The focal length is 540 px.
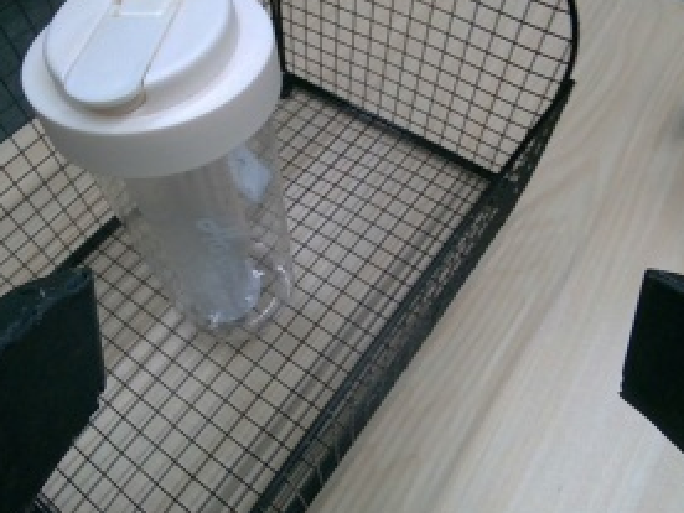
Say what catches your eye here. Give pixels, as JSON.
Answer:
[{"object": "basket", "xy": [434, 288]}]

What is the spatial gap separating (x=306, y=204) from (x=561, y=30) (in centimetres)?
27.2

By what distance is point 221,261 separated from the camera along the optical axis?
225 millimetres

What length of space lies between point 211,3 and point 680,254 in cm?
31.9

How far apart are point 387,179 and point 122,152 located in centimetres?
23.8

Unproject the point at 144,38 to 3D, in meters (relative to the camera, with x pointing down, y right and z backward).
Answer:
(-0.066, -0.060, -0.159)

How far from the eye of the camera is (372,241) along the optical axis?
1.141ft

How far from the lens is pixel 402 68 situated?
1.311 ft

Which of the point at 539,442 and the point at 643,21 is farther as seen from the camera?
the point at 643,21

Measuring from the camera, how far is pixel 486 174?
1.216 feet

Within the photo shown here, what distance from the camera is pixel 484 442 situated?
0.289m

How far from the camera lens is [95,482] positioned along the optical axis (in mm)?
274

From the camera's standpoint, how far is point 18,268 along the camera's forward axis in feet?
1.108

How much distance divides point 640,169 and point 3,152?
1.504 ft

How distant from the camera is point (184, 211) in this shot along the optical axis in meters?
0.189

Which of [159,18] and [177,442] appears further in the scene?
[177,442]

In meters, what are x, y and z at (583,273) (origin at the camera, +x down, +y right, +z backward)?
(0.011, 0.148, -0.339)
